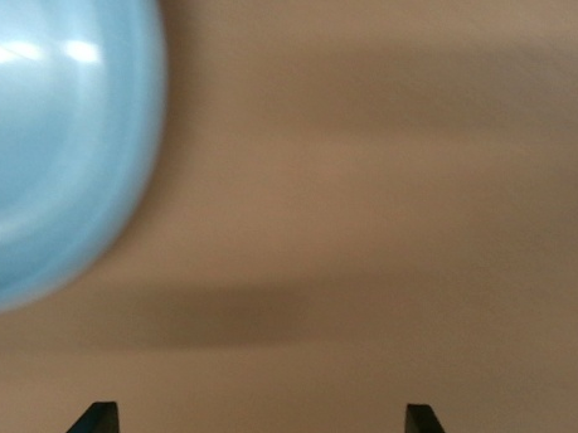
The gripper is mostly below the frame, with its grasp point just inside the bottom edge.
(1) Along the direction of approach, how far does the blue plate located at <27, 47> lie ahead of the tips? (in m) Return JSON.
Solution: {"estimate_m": 0.029}
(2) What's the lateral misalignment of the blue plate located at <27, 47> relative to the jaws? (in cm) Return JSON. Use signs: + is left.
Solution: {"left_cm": 8.9}
